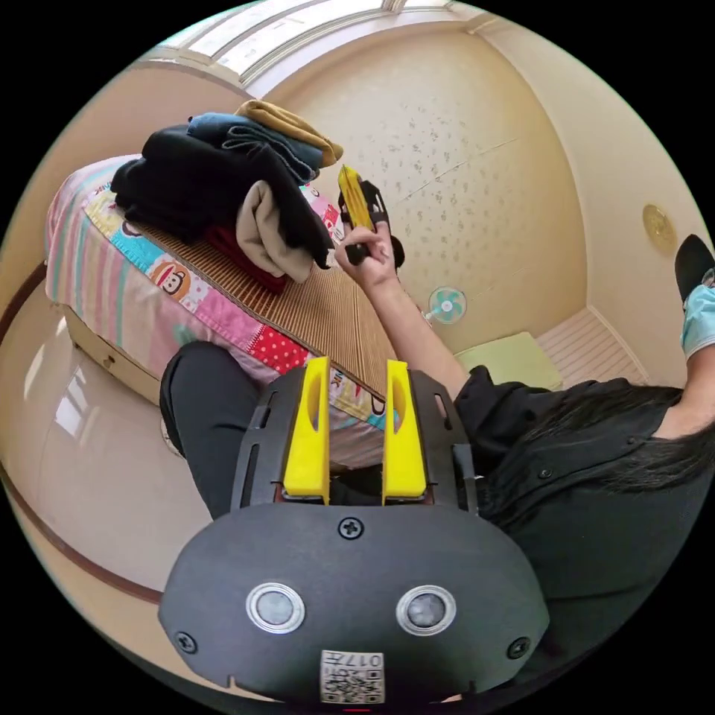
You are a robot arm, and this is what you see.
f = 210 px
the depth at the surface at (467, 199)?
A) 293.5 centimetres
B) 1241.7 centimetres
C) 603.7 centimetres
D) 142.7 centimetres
D

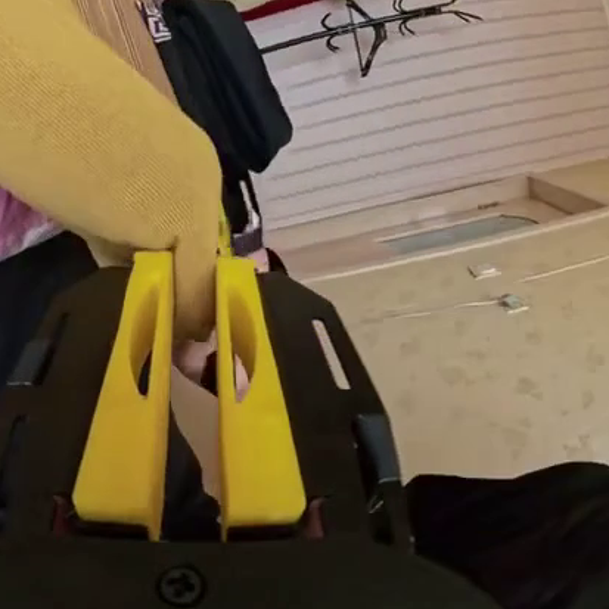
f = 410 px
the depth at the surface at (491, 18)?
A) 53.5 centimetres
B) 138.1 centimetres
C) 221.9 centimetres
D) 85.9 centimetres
C

